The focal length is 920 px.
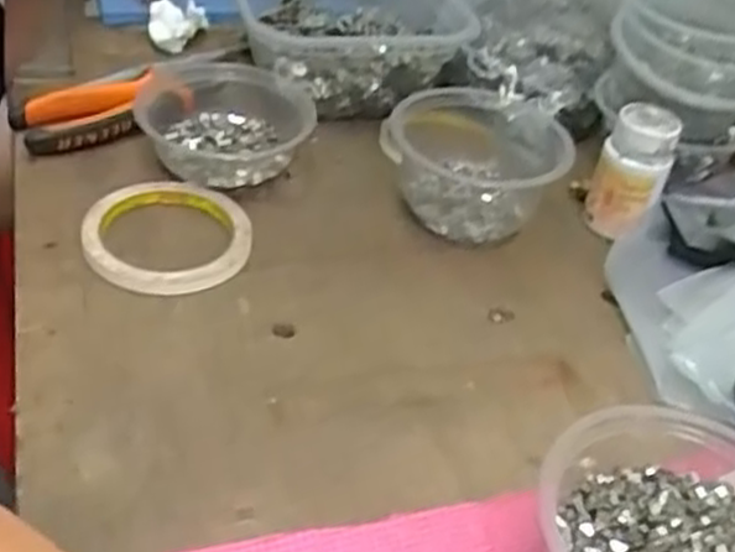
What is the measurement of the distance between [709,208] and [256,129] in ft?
1.034

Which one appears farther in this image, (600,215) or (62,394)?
(600,215)

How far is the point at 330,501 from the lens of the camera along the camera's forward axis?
0.428 meters

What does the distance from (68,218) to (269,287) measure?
128 millimetres

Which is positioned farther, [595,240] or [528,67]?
[528,67]

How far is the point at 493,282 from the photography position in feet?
1.842

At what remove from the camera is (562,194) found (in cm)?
62.1

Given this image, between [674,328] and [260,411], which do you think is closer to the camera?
[260,411]

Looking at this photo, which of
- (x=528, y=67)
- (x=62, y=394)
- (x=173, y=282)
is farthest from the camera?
(x=528, y=67)

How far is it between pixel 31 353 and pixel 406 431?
0.194 m

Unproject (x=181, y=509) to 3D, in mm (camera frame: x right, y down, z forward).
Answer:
(-83, 103, 413)

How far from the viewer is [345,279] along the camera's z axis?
54.3cm

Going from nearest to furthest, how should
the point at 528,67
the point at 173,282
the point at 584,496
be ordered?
the point at 584,496 < the point at 173,282 < the point at 528,67

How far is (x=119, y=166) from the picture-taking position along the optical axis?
0.594 m

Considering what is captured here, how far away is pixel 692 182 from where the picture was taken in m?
0.636

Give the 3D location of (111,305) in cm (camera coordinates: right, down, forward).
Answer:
(-14.2, 1.6, 51.2)

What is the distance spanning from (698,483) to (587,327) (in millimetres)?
157

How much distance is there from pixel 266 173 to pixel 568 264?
202 millimetres

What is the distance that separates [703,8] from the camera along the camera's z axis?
0.640 m

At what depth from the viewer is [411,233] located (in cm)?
58.7

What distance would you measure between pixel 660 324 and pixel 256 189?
10.41 inches

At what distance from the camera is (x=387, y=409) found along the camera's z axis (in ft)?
1.552

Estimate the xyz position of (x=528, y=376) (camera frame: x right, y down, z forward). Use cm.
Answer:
(8.9, 5.5, 50.9)
